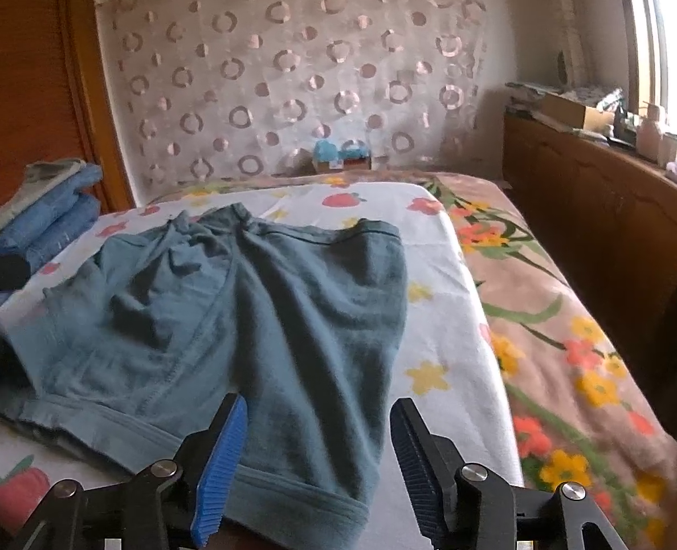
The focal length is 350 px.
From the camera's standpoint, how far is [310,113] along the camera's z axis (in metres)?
1.925

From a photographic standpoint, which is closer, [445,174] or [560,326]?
[560,326]

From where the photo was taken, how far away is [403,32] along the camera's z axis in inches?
63.55

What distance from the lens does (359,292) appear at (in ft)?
0.807

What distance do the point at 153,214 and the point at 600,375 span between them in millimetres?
761

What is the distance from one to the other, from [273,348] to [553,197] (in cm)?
170.0

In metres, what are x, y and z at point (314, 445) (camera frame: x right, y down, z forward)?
(-0.010, 0.073, 0.138)

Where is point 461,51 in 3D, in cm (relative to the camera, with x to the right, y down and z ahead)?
(71.7, -130.6, 163.6)

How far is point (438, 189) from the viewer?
1.253m

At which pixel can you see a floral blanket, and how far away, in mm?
(572,368), 473 mm

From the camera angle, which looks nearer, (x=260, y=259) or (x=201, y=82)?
(x=260, y=259)

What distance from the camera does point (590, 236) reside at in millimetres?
1169

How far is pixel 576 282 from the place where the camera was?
1273 millimetres

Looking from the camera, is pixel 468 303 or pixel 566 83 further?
pixel 566 83

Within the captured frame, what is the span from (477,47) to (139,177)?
231.2 centimetres

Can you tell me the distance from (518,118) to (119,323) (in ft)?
6.823

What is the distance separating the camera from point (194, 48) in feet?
5.449

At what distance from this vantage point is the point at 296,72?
5.858 ft
